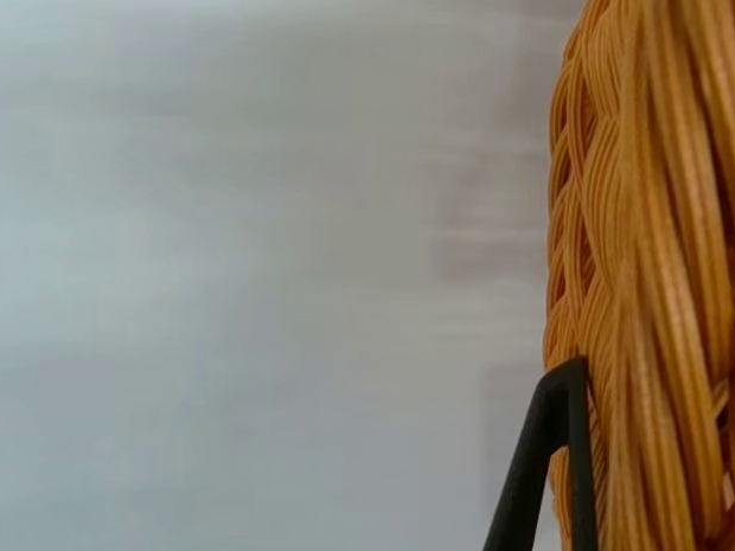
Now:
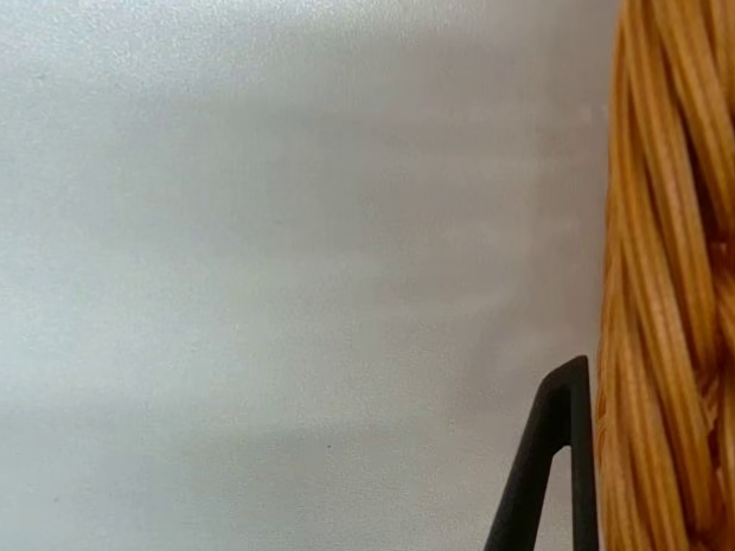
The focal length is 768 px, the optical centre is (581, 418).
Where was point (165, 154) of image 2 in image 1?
[381, 69]
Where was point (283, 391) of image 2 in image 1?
[442, 259]
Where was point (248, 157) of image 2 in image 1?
[437, 74]
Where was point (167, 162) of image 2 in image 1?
[382, 76]
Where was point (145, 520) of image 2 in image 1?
[335, 361]
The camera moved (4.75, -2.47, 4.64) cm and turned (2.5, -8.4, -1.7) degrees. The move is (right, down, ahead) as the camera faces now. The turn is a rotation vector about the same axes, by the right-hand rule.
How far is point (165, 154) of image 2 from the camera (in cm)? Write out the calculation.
Match in image 1: (381, 69)
Lens distortion: small
With the camera's turn undone = (381, 69) rotated by (-2.5, 8.4, 1.7) degrees = (510, 113)
Parallax in x = 510 - 165 = 345 px
Pixels from centre = 510 - 581 = -71 px
Depth = (focal length · move right - pixels from centre · move ahead) / parallax = (768 · 4.75 - (-71) · 4.64) / 345 = (3648 - (-329.44)) / 345 = 3977.44 / 345 = 11.5 cm
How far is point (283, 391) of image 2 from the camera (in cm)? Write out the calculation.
Match in image 1: (442, 259)
Lens distortion: small
With the camera's turn undone = (442, 259) rotated by (-2.5, 8.4, 1.7) degrees = (561, 294)
Parallax in x = 561 - 283 = 278 px
Pixels from centre = 561 - 581 = -20 px
Depth = (focal length · move right - pixels from centre · move ahead) / parallax = (768 · 4.75 - (-20) · 4.64) / 278 = (3648 - (-92.8)) / 278 = 3740.8 / 278 = 13.5 cm
